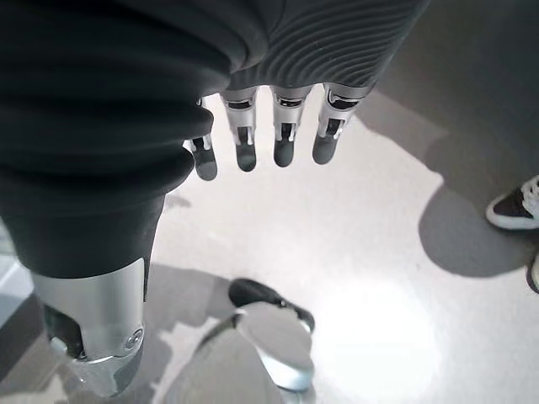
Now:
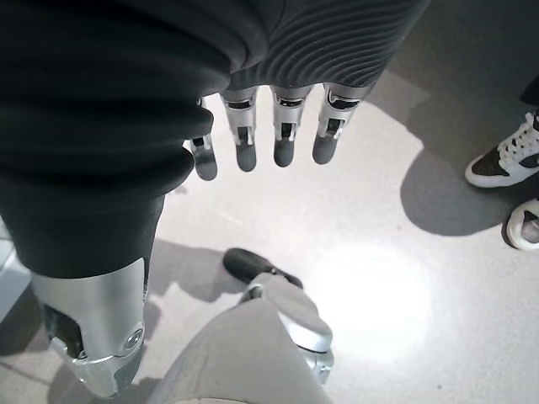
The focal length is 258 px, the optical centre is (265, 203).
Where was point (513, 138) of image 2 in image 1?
[537, 179]
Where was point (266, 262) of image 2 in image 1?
[274, 293]
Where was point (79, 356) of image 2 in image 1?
on the gripper
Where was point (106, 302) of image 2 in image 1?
on the gripper
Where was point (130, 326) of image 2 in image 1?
on the gripper
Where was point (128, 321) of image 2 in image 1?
on the gripper
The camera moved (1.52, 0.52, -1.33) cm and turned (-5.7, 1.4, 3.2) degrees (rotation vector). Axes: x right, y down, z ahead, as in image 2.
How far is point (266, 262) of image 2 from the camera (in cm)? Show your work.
Match in image 1: (274, 293)
Lens distortion: small
Without the rotation = (274, 293) rotated by (5.7, -1.4, -3.2) degrees = (272, 265)
Parallax in x = 272 - 266 = 6 px, too small to triangulate
Estimated depth: about 61.8 cm
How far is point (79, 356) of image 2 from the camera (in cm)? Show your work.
Match in image 1: it moves with the camera, so can't triangulate
Estimated depth: about 6.7 cm
